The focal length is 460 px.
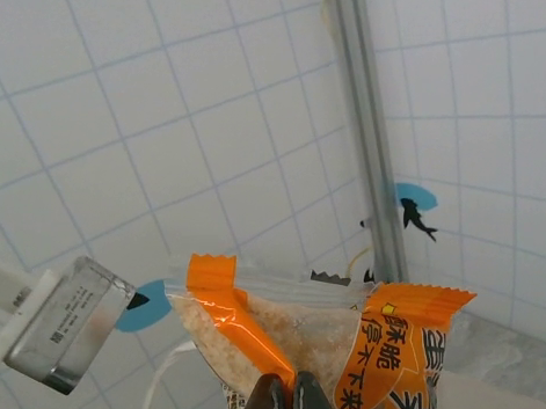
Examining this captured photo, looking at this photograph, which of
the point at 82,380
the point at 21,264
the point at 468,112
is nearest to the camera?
the point at 21,264

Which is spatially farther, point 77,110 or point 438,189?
point 438,189

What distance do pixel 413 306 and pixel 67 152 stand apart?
1.356ft

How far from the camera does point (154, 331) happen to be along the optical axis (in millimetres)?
528

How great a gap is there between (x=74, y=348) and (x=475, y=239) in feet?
1.857

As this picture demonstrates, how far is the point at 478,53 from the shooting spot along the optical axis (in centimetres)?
49.8

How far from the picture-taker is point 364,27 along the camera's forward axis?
59.1 cm

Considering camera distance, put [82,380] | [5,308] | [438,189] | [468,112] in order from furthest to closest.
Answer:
[438,189]
[468,112]
[82,380]
[5,308]

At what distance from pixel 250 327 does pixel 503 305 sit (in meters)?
0.618

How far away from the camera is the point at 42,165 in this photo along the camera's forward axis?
1.415 feet

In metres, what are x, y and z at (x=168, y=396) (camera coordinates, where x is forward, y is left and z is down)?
(0.553, 0.131, 0.241)

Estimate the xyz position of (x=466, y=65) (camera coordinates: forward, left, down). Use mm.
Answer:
(512, -217, -155)

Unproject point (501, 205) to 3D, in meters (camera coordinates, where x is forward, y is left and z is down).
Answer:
(0.551, -0.280, 0.002)

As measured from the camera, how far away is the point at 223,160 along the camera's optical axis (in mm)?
543

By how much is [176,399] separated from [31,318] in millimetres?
468

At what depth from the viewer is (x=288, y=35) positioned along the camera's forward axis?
0.564 meters

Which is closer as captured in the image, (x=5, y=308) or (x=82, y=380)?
(x=5, y=308)

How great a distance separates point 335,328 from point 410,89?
53.6 centimetres

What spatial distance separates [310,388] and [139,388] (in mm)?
512

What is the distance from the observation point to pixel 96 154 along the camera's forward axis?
0.459 metres

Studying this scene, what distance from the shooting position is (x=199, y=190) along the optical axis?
0.532 meters

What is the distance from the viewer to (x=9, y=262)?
428 millimetres

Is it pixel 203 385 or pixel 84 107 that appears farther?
pixel 203 385
